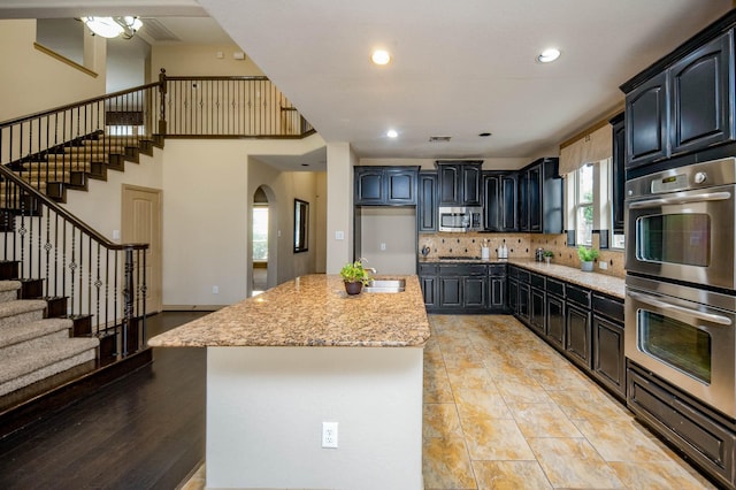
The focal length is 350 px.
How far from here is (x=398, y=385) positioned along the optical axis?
1649 mm

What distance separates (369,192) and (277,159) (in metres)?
1.82

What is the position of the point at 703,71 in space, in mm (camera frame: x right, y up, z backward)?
(1757, 907, -1850)

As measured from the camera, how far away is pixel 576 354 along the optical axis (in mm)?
3297

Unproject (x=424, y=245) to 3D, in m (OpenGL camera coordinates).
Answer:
(0.97, -0.01, -6.03)

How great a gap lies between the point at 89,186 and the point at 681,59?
5.99 meters

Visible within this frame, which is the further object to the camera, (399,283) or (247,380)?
(399,283)

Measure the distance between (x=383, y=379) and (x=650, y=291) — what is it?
6.01 feet

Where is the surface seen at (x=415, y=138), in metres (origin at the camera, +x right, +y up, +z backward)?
(0.64, 1.43, -4.75)

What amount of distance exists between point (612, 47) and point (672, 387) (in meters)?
2.20

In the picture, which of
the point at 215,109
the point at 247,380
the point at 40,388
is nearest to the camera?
the point at 247,380

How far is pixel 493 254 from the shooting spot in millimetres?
6031

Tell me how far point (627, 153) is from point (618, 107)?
57.5 inches

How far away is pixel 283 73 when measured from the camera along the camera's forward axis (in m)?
2.81

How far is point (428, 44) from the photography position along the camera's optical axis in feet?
7.72

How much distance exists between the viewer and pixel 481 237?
6.00m

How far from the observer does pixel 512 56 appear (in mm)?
2521

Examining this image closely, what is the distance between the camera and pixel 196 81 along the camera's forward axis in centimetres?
652

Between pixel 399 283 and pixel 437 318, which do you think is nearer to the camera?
pixel 399 283

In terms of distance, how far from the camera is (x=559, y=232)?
485 centimetres

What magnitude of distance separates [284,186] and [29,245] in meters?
4.51

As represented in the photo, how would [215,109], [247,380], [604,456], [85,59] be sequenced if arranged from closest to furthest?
[247,380] < [604,456] < [85,59] < [215,109]

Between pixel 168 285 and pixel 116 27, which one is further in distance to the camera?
pixel 168 285
